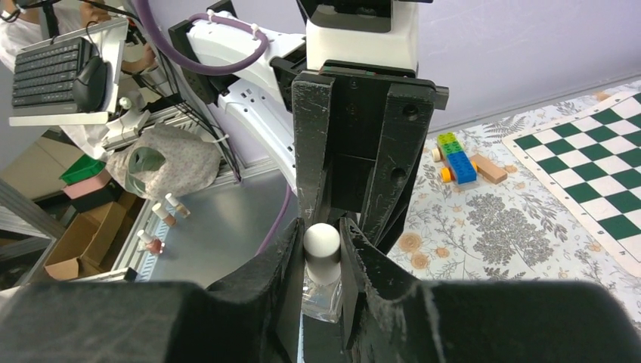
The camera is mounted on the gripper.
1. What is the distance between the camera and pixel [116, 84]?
57.6 cm
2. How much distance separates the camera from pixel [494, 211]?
54.7 cm
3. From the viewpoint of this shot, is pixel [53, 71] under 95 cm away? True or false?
true
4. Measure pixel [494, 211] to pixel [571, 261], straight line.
12.8 cm
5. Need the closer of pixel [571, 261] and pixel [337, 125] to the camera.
pixel [337, 125]
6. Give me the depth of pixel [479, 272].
48.2 cm
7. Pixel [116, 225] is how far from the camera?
203.8 cm
